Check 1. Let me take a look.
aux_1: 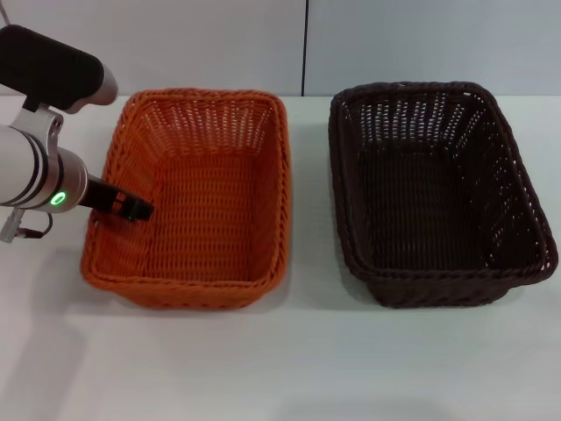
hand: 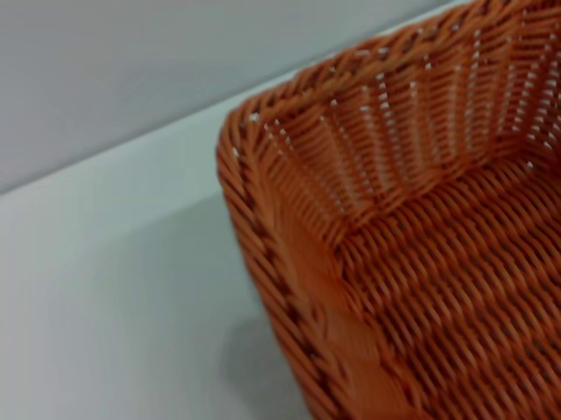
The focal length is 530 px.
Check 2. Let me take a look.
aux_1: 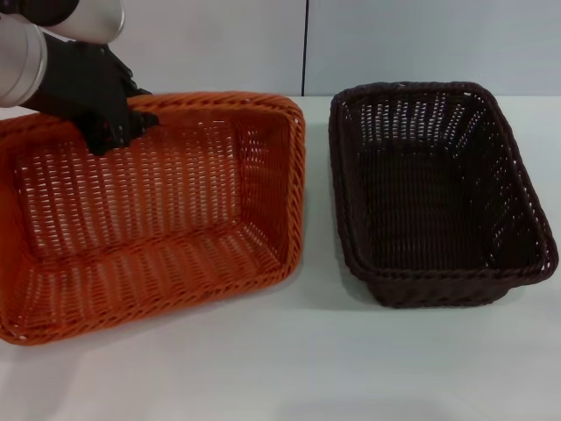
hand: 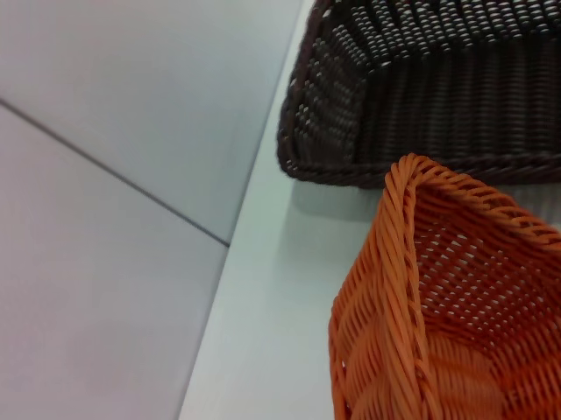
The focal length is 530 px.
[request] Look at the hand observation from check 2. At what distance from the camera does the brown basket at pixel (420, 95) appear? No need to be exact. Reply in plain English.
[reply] Maybe 474 millimetres.
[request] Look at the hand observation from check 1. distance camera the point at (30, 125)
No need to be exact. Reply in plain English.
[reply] Estimated at 332 millimetres.
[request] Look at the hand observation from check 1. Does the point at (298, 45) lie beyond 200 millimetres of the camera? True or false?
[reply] True
